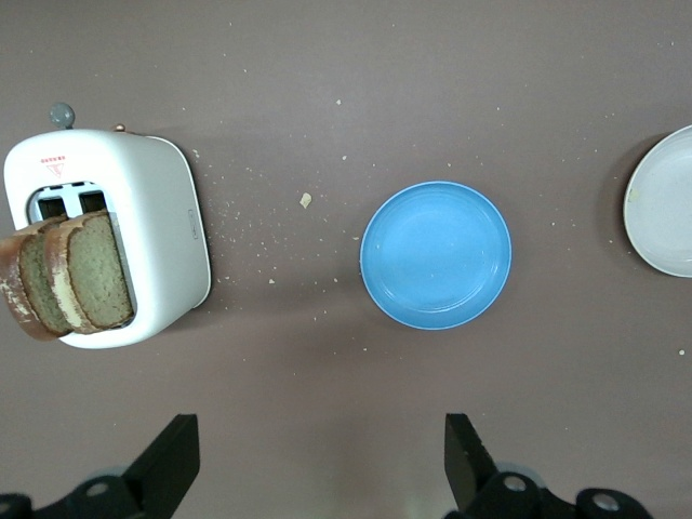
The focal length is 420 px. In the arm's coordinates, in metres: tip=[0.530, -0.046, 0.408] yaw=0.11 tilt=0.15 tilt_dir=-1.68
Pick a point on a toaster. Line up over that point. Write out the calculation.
Toaster: pixel (68, 172)
Going straight down, the gripper lands at: (351, 239)
Gap right in the image ~ -0.265 m
Gap up in the image ~ 0.099 m
Image right, in the arm's axes = (cos(yaw), sin(yaw)) = (cos(0.11), sin(0.11)) = (0.994, 0.110)
Image up, in the arm's axes = (-sin(yaw), cos(yaw)) = (-0.110, 0.994)
Move = gap right * image right + gap up * image up = -0.265 * (0.994, 0.110) + 0.099 * (-0.110, 0.994) = (-0.274, 0.069) m
New position = tip + move = (0.530, -0.046) + (-0.274, 0.069) = (0.256, 0.023) m
Distance to move = sqrt((-0.274)**2 + 0.069**2) = 0.283 m
Lined up before the move (within 0.02 m)? 0.283 >= 0.02, so no
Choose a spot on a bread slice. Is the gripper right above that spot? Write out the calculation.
Bread slice: pixel (82, 260)
Going straight down, the gripper lands at: (351, 239)
Gap right in the image ~ -0.232 m
Gap up in the image ~ 0.023 m (measured in the arm's xy plane; from this camera angle, the point appears below the landing spot)
Image right, in the arm's axes = (cos(yaw), sin(yaw)) = (cos(0.11), sin(0.11)) = (0.994, 0.110)
Image up, in the arm's axes = (-sin(yaw), cos(yaw)) = (-0.110, 0.994)
Move = gap right * image right + gap up * image up = -0.232 * (0.994, 0.110) + 0.023 * (-0.110, 0.994) = (-0.233, -0.003) m
New position = tip + move = (0.530, -0.046) + (-0.233, -0.003) = (0.297, -0.049) m
Distance to move = sqrt((-0.233)**2 + (-0.003)**2) = 0.233 m
Lined up (within 0.02 m)? 0.233 >= 0.02, so no
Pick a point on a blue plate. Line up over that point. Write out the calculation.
Blue plate: pixel (436, 249)
Going straight down, the gripper lands at: (351, 239)
Gap right in the image ~ 0.114 m
Gap up in the image ~ -0.014 m
Image right, in the arm's axes = (cos(yaw), sin(yaw)) = (cos(0.11), sin(0.11)) = (0.994, 0.110)
Image up, in the arm's axes = (-sin(yaw), cos(yaw)) = (-0.110, 0.994)
Move = gap right * image right + gap up * image up = 0.114 * (0.994, 0.110) + (-0.014) * (-0.110, 0.994) = (0.115, -0.001) m
New position = tip + move = (0.530, -0.046) + (0.115, -0.001) = (0.645, -0.047) m
Distance to move = sqrt(0.115**2 + (-0.001)**2) = 0.115 m
Lined up before the move (within 0.02 m)? 0.115 >= 0.02, so no
